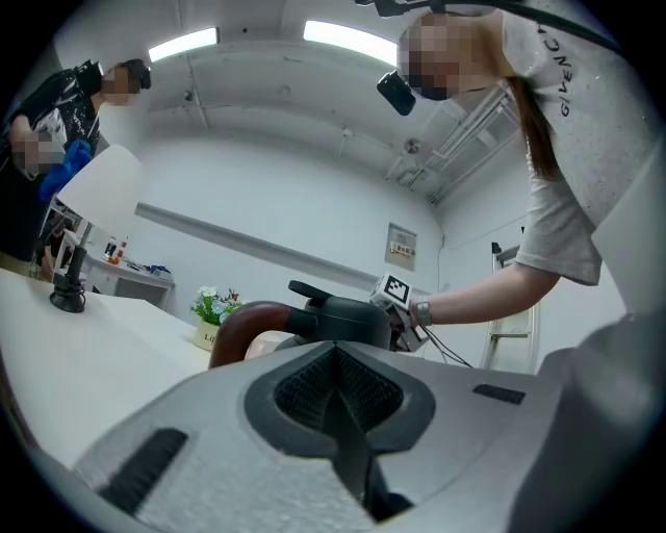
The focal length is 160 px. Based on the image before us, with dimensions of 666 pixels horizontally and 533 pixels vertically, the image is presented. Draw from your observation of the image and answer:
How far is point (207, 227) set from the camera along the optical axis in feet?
4.969

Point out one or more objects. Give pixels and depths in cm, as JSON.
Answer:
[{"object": "kettle", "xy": [338, 318], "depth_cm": 12.5}]

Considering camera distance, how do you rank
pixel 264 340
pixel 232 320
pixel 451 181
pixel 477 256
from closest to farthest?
pixel 232 320 < pixel 264 340 < pixel 477 256 < pixel 451 181

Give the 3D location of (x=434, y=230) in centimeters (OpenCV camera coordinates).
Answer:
(161.2, -54.7, 222.9)

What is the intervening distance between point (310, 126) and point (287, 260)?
1885 millimetres

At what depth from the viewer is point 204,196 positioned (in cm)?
148.3

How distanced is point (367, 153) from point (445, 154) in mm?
1094

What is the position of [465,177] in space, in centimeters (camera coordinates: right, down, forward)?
(199.5, -132.0, 177.1)

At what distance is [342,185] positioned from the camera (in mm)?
1964

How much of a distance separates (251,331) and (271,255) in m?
1.675

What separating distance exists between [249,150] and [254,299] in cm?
201.4

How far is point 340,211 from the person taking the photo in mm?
1856

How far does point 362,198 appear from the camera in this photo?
6.544 ft

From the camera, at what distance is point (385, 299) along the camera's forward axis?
0.285 m

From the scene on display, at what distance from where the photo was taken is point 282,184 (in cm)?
175.4

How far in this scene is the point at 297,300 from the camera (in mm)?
1613

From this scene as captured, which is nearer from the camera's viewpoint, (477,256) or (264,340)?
(264,340)

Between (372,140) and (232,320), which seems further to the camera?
(372,140)
